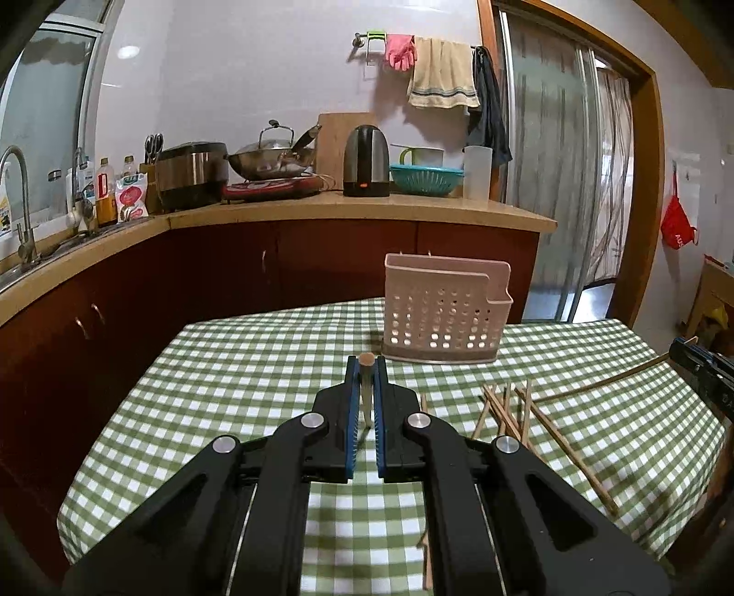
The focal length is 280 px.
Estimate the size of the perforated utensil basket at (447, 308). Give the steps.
Actual size: about 15.8 cm
Edge pixels: (447, 363), (449, 256)
Apparent size = sqrt((449 - 447)^2 + (363 - 256)^2) = 107 px
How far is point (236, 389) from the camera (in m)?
0.337
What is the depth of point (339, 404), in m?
0.082
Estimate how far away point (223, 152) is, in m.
0.841
